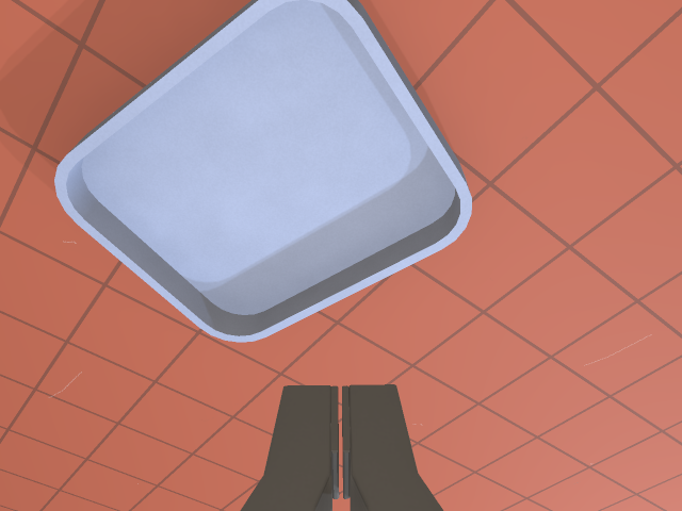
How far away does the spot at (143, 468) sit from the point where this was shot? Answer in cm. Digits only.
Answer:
32.2
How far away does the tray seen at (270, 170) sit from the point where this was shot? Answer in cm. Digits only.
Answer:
19.2
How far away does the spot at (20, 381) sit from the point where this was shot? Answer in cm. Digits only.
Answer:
27.4
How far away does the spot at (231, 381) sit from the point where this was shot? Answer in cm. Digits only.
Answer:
27.0
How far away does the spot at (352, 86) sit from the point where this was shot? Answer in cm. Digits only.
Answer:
17.2
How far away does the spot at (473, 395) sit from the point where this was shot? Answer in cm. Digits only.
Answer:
27.1
